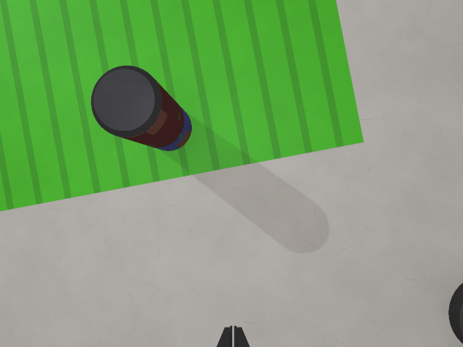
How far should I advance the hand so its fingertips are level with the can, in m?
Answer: 0.087
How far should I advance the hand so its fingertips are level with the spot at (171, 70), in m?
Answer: 0.222
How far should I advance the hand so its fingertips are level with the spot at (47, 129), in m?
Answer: 0.227
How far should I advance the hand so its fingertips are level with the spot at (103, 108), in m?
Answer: 0.088
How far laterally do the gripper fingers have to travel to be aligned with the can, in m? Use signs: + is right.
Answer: -0.068
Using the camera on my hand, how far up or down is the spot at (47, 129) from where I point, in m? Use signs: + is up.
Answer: +0.124
